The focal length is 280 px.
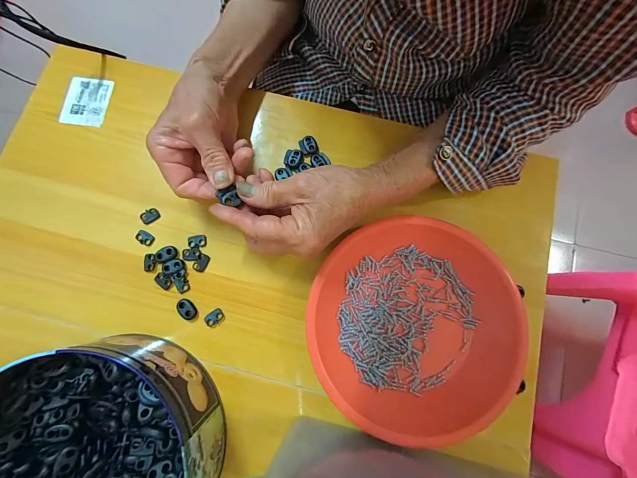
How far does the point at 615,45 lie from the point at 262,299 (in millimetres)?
329

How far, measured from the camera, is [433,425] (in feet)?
0.804

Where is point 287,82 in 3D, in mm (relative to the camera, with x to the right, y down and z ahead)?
(-41, -204, 368)

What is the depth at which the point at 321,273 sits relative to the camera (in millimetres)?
265

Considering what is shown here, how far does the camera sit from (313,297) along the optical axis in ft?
0.855

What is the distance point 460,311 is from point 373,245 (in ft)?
0.351

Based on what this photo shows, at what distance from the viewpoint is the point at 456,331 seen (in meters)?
0.277

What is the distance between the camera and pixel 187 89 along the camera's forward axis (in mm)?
241

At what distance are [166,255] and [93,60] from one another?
28.3 centimetres

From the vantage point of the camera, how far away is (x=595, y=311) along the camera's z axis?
20.08 inches

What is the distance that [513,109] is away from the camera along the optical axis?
0.256 m

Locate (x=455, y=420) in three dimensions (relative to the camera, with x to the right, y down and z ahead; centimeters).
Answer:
(11.8, 15.7, 24.4)

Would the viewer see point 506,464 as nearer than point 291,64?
Yes

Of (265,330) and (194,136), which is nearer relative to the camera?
(194,136)

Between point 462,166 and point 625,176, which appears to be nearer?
point 462,166

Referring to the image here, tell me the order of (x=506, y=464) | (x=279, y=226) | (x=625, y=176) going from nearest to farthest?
(x=279, y=226), (x=506, y=464), (x=625, y=176)

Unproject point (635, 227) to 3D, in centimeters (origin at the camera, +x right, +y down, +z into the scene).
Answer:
(123.9, -4.6, 110.7)

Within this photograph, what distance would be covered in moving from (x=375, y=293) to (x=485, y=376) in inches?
4.74

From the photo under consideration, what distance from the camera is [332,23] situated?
11.48 inches

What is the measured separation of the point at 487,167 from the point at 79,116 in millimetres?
436

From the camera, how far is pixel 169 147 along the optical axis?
0.804 feet

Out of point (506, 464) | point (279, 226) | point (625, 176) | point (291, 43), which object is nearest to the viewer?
point (279, 226)

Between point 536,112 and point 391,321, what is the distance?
0.232m
